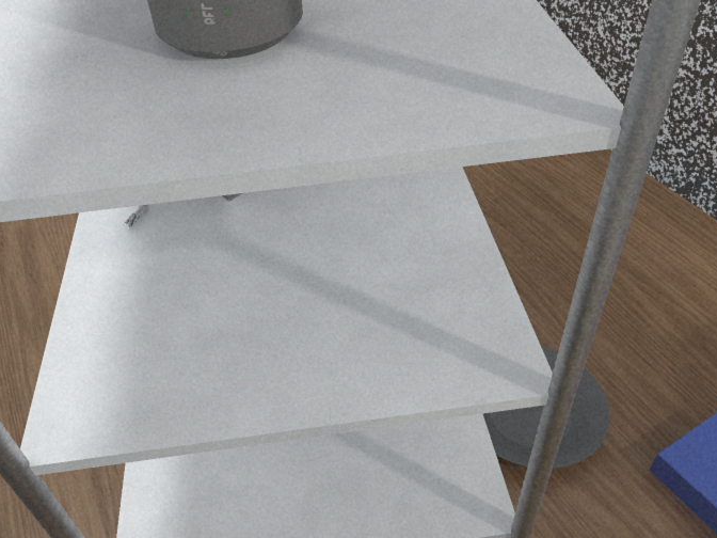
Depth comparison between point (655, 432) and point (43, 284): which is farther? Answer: Point (43, 284).
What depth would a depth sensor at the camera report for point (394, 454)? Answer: 464 mm.
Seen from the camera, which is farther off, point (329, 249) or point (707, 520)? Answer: Point (707, 520).
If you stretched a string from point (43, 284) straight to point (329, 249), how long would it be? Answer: 561 mm.
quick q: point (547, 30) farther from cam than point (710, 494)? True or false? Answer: False.
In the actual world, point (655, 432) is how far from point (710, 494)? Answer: 84 mm.
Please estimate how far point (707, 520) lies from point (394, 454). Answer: 303 mm.
